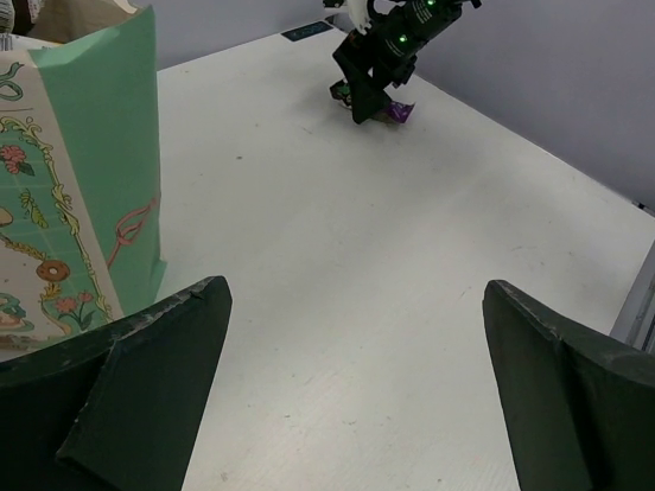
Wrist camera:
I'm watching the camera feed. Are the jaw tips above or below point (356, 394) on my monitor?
Above
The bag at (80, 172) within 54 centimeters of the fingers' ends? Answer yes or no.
Yes
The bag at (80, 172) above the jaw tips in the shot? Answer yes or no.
Yes
